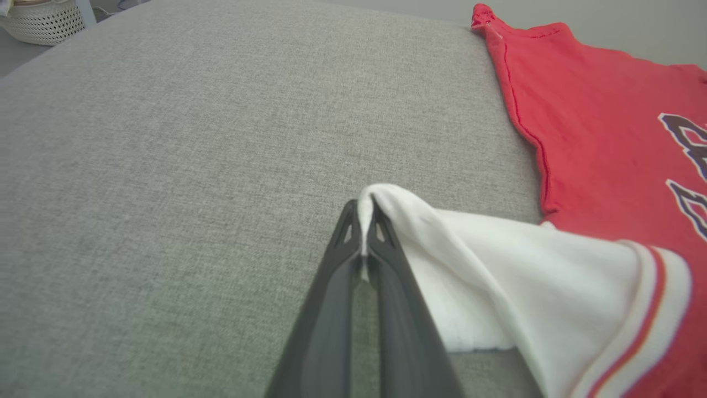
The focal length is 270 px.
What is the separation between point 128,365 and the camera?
0.294 feet

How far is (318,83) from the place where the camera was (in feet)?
0.604

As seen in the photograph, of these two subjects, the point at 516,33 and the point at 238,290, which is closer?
the point at 238,290

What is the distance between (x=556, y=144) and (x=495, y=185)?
56 millimetres

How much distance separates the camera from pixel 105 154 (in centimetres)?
13.8

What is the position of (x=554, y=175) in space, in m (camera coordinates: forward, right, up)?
(0.140, 0.108, 0.008)

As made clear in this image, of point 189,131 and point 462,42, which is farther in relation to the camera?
point 462,42

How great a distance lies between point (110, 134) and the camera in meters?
0.148

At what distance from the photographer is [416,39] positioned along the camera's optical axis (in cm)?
24.1

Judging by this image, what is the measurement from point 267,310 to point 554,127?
19.7cm

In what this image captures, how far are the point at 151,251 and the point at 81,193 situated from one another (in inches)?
2.10

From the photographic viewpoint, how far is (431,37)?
0.248 metres

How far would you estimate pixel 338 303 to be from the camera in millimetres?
63

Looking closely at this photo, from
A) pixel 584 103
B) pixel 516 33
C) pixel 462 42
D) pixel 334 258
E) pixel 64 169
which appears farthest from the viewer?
pixel 516 33

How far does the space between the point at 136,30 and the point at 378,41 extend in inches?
8.63

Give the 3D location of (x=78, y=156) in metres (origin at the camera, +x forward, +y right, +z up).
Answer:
(0.137, -0.145, 0.018)

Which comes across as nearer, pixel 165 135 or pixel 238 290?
pixel 238 290

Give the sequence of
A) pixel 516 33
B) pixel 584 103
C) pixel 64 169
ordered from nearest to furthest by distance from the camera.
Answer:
pixel 64 169, pixel 584 103, pixel 516 33

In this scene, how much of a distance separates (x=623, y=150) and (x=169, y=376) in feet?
0.857

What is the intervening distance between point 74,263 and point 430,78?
0.744ft

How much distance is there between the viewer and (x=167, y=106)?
0.535ft

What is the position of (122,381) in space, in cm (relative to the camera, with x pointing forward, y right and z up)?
(8.7, -7.9, -6.6)

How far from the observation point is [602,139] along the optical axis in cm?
16.8
